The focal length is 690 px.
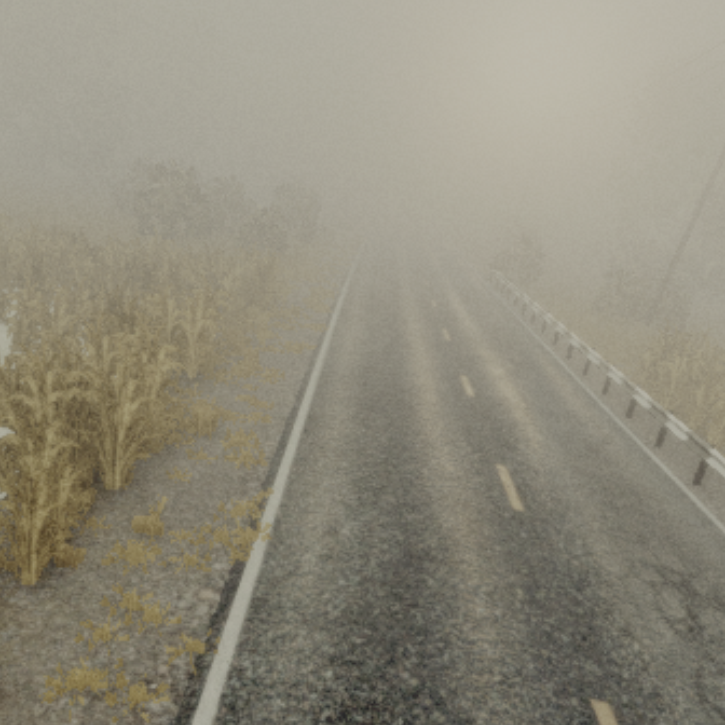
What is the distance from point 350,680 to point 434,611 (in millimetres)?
1588

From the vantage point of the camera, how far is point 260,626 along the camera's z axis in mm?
6774

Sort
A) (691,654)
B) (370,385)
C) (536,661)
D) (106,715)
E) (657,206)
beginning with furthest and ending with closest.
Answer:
(657,206) → (370,385) → (691,654) → (536,661) → (106,715)

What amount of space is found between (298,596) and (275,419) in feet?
19.7

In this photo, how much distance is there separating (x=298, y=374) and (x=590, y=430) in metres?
6.66

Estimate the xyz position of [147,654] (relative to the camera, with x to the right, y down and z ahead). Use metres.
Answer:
(-2.09, 2.84, 6.30)

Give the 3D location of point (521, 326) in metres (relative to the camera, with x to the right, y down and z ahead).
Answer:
(5.96, -1.21, 27.08)

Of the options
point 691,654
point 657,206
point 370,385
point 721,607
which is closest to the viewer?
point 691,654

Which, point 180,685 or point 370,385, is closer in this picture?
point 180,685

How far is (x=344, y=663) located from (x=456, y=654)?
3.91 ft

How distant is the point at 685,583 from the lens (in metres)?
9.22

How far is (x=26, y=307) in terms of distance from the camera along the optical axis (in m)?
15.9

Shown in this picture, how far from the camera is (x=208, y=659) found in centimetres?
625

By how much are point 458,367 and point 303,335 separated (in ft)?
15.5

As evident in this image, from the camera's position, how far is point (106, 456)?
919 cm

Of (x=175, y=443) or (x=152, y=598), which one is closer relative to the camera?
(x=152, y=598)

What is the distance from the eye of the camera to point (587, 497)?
1147 cm

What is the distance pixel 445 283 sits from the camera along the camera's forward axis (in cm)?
3490

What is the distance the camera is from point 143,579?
7.47 m

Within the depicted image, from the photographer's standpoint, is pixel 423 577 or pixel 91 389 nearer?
pixel 423 577

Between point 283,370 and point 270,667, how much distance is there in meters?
10.7

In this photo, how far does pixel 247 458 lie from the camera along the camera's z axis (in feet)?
35.9
